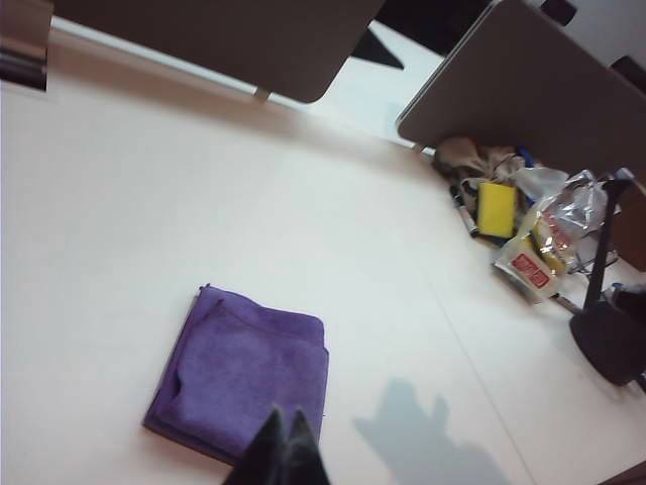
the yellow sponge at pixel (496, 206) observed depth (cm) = 92.0
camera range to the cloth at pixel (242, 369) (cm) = 42.4
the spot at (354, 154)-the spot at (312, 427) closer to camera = spot at (312, 427)
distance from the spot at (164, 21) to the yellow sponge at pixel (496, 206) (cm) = 67.0
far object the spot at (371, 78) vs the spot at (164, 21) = spot at (371, 78)
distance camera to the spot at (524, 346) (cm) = 75.0
